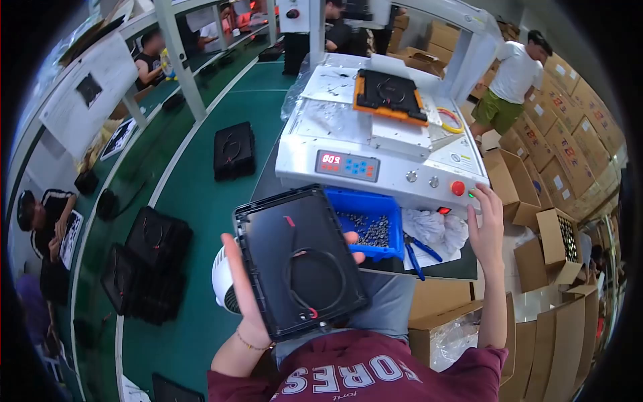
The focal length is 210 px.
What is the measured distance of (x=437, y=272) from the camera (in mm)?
428

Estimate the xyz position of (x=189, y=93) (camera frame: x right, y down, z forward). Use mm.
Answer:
(-491, -446, 550)

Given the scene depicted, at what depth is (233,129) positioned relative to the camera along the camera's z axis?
570 mm

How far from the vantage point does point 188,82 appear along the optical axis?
0.496 metres

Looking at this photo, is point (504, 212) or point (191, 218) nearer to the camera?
point (191, 218)

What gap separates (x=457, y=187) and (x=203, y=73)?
153.0cm

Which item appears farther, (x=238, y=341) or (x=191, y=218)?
(x=191, y=218)

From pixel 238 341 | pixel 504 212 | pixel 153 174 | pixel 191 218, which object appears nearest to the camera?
pixel 238 341

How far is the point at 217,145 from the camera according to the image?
0.539m

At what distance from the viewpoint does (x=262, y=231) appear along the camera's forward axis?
22.5 centimetres

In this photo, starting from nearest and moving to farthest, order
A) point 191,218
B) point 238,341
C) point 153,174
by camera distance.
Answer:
point 238,341
point 191,218
point 153,174

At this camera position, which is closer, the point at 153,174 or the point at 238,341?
the point at 238,341

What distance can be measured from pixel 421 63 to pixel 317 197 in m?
2.516

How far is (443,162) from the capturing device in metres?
0.356

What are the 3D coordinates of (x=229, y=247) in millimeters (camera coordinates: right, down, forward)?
(-101, 38, 209)

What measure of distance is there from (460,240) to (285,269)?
1.355 feet

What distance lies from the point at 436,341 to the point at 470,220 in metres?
0.560

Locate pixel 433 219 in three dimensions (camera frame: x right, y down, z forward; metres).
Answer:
(0.242, 0.014, 0.396)

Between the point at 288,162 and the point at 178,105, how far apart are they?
92.2cm

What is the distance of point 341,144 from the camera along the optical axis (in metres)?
0.362

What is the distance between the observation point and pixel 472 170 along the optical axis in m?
0.352

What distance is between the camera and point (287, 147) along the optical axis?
14.56 inches

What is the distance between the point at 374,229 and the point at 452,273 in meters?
0.237
